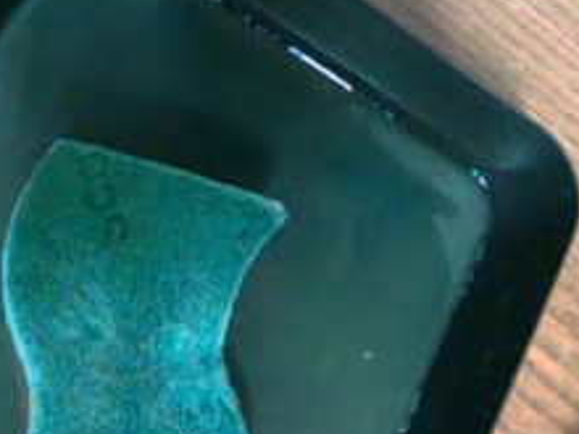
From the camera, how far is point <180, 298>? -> Looks like 228 mm.
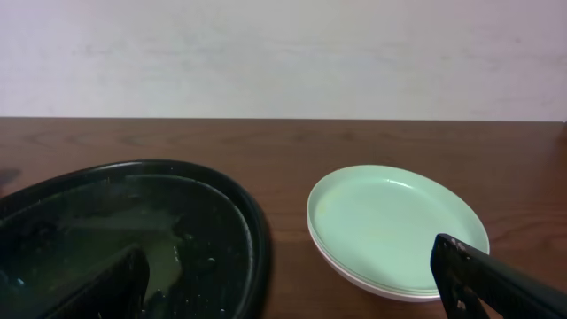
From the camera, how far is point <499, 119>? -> Looks like 594 mm.
